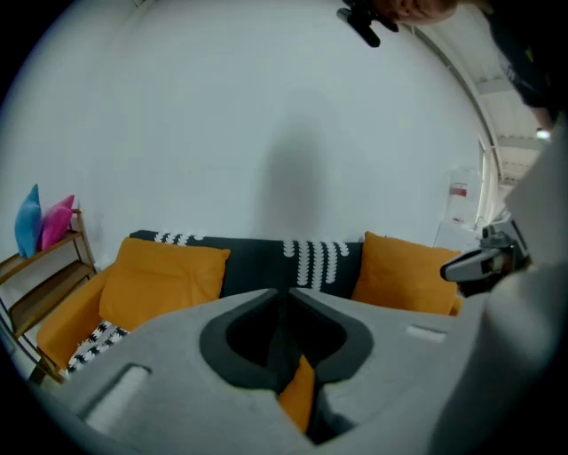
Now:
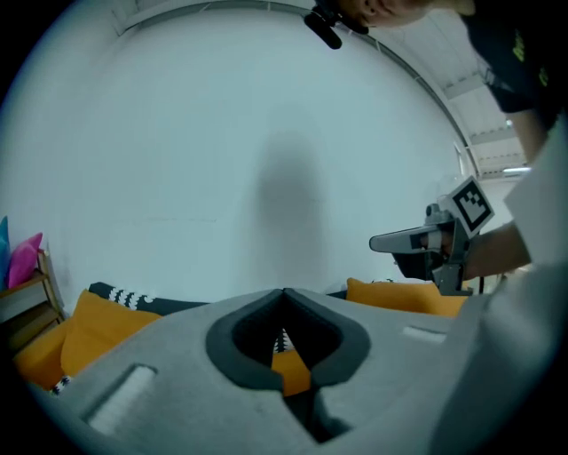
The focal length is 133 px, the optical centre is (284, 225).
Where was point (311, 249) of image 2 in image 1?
[340, 203]
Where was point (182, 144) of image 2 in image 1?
[239, 104]
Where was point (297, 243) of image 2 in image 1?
[331, 197]
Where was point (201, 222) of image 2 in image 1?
[257, 171]
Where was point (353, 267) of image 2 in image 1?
[370, 224]
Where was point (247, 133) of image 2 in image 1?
[298, 101]
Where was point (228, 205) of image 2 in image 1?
[281, 159]
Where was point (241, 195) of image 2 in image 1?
[292, 152]
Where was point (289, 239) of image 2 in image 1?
[325, 192]
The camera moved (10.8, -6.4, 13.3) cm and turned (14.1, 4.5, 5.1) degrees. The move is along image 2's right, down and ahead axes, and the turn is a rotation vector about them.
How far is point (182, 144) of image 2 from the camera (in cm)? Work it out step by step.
Same point in image 1: (239, 104)
Lens distortion: too large to triangulate
Depth by eye ~ 35.6 cm
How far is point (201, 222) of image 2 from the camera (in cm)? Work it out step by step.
Same point in image 1: (257, 171)
Lens distortion: too large to triangulate
Depth by eye ~ 39.4 cm
